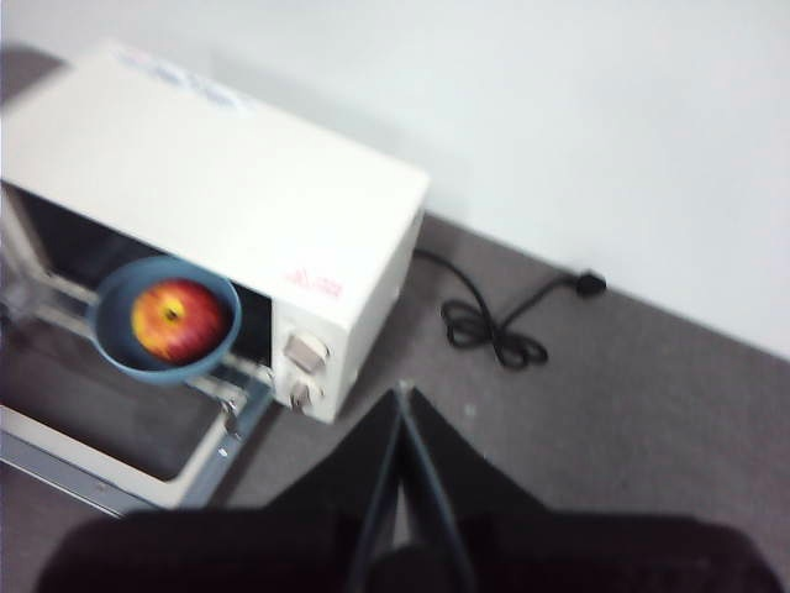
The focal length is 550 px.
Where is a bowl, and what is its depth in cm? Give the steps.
Position in the image: (117, 340)
Edge pixels: (97, 292), (230, 349)
Apparent span = sqrt((230 - 97)**2 + (349 - 292)**2) = 145 px
Actual span ~ 12.5 cm
Distance = focal length * actual span / apparent span = 550 * 12.5 / 145 = 47.4 cm
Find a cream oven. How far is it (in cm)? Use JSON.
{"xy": [236, 185], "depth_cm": 47.4}
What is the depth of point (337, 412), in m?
0.604
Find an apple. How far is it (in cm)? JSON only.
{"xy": [174, 319], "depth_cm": 46.8}
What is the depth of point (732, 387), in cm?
73.7
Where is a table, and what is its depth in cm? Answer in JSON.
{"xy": [642, 409], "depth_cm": 68.6}
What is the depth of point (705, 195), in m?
0.639
